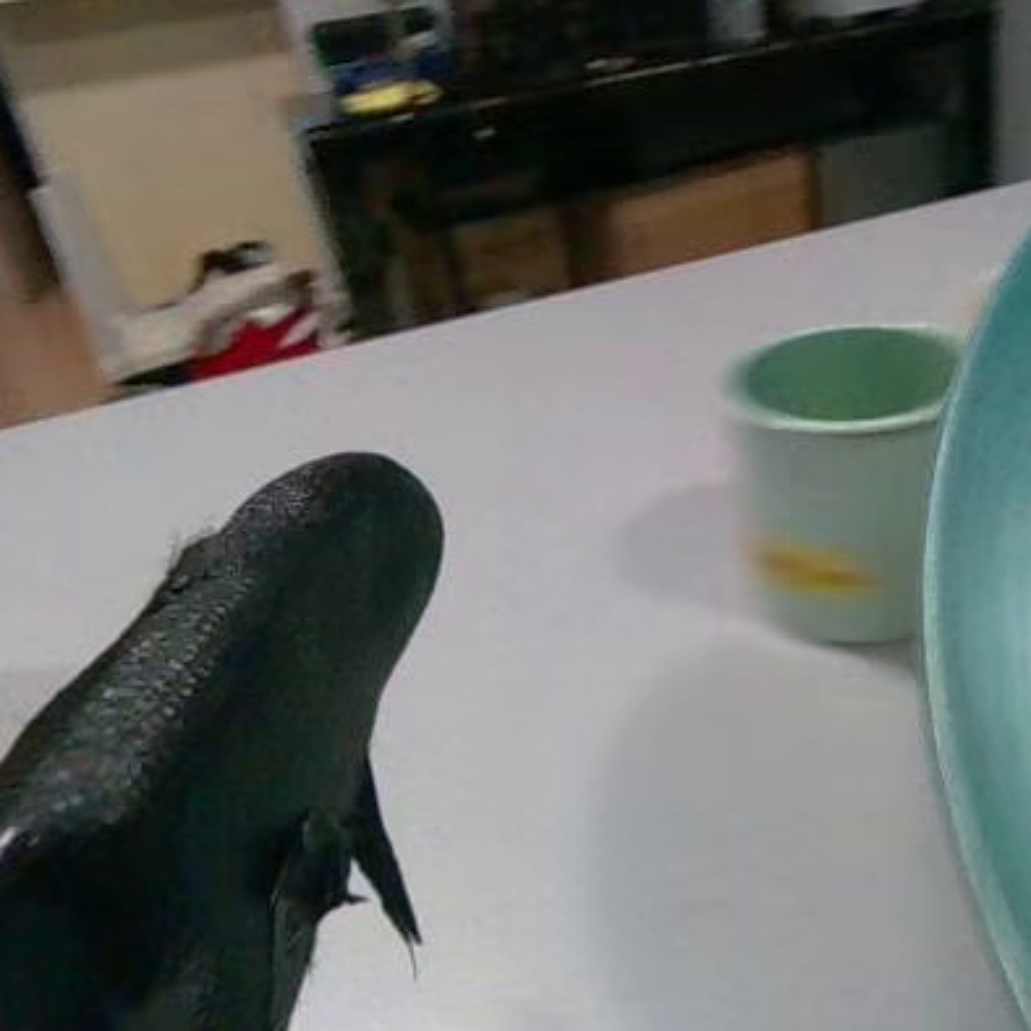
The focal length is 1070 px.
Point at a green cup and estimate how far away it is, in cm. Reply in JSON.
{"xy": [843, 477], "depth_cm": 32.3}
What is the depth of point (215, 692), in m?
0.065
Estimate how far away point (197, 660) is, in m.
0.066
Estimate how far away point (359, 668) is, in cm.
8.4
